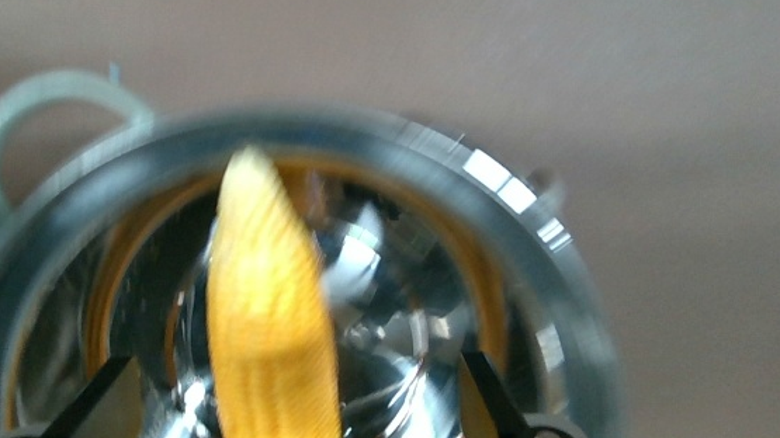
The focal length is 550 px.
To grasp the corn located at (271, 330), the jaws have to slide left.
Counting only the direction the gripper points, the corn located at (271, 330) is ahead of the jaw tips by 34 mm.
